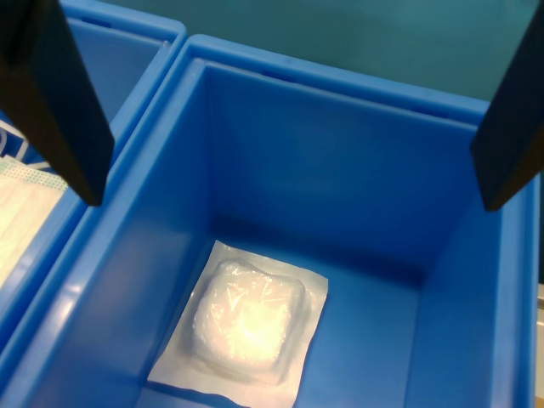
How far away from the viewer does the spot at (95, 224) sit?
Approximately 7 inches.
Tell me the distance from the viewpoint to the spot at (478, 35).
Close to 15 inches.
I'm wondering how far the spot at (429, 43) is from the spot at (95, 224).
About 12 inches.
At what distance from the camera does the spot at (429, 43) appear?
The spot at (429, 43) sits about 16 inches away.
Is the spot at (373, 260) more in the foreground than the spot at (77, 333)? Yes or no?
no
